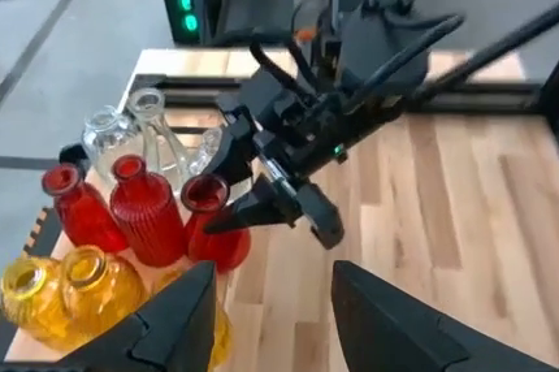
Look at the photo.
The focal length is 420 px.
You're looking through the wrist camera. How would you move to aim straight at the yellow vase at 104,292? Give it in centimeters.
11.1 to the left, then 10.7 down
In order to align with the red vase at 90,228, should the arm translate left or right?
left
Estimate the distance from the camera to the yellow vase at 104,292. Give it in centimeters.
30.6
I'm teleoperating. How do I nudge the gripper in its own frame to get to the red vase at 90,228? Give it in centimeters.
15.6 to the left, then 10.1 down, then 27.5 forward
